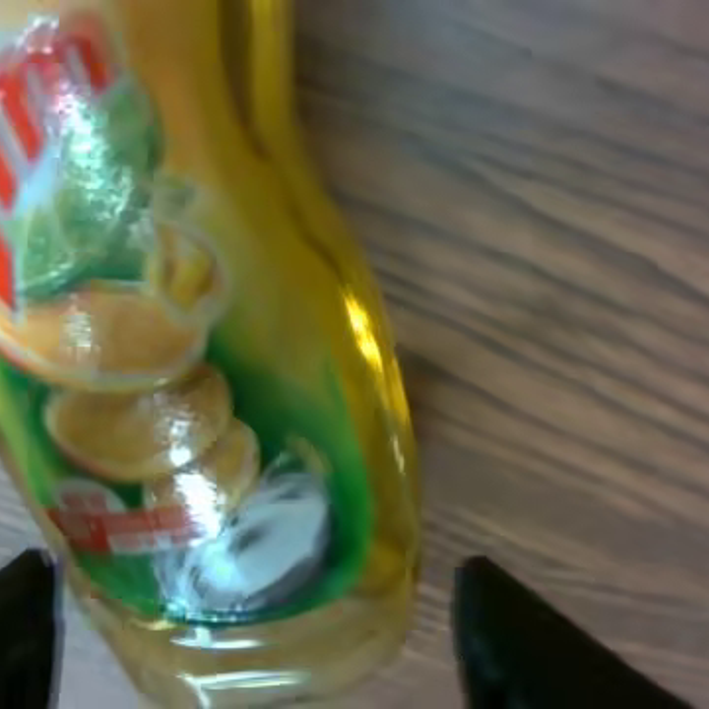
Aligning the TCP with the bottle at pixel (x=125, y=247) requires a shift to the left.
